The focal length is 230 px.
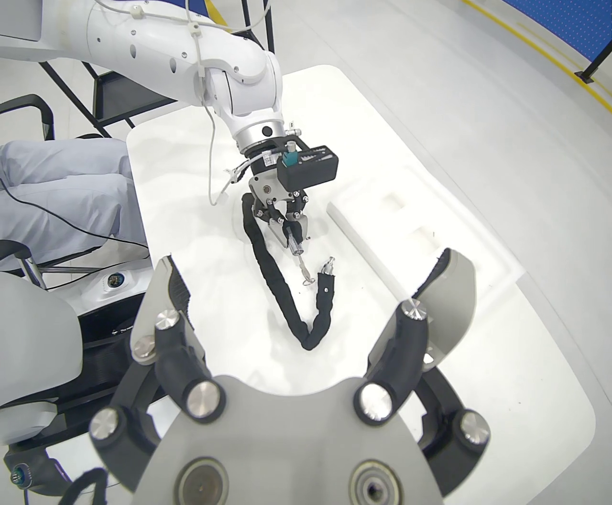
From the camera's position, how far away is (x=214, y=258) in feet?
1.42

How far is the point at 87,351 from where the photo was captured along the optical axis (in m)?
0.62

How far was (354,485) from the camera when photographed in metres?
0.05

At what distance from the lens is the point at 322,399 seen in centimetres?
6.0

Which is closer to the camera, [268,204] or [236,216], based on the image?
[268,204]

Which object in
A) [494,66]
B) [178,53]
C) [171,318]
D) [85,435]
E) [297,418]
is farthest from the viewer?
[494,66]

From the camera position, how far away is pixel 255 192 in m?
0.34

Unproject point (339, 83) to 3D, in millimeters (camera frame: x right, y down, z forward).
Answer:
(108, -416, 597)

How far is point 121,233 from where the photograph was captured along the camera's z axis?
632 millimetres

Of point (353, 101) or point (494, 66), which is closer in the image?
point (353, 101)

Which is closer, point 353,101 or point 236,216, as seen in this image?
point 236,216

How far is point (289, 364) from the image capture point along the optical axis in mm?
363

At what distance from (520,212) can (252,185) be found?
1.47m

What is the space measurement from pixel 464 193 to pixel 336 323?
3.943 feet

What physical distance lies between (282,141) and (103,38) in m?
0.24

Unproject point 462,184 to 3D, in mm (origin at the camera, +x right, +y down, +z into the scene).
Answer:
(886, -295, 1196)

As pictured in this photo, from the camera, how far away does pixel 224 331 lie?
383mm

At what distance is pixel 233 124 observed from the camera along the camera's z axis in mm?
311

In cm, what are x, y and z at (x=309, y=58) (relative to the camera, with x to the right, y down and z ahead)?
(7.8, -134.6, 165.5)

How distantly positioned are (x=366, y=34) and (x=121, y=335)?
8.354 ft

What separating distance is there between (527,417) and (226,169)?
720 mm

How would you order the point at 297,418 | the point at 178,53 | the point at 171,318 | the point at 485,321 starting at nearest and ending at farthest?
the point at 297,418 → the point at 171,318 → the point at 178,53 → the point at 485,321

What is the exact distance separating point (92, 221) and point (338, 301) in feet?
2.16
